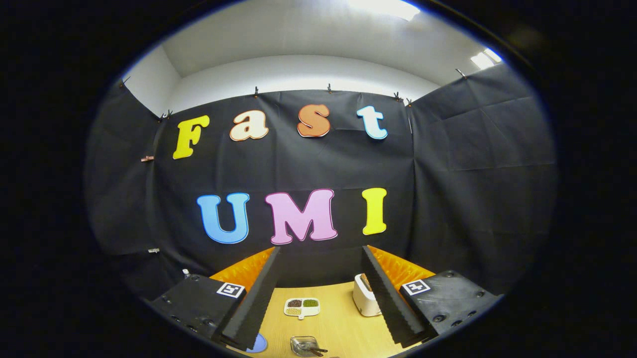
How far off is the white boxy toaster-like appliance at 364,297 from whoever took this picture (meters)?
About 0.409m from the camera.
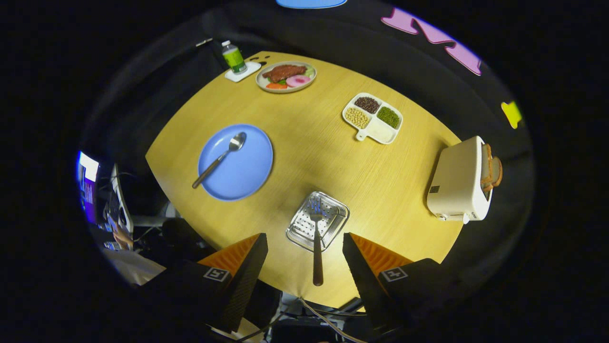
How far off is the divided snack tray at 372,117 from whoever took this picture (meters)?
About 0.354m from the camera.
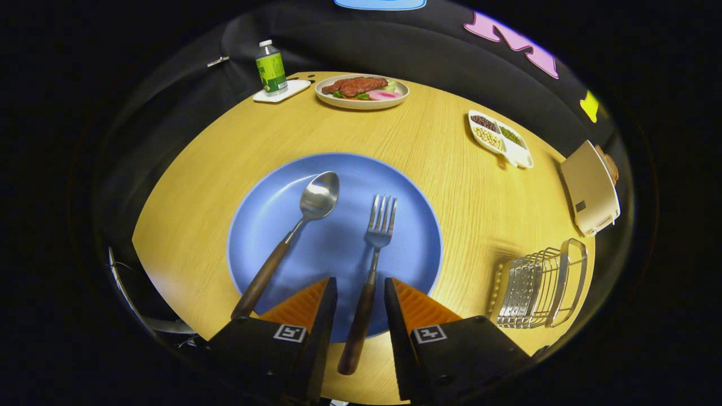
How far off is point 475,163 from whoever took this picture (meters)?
About 0.246m from the camera.
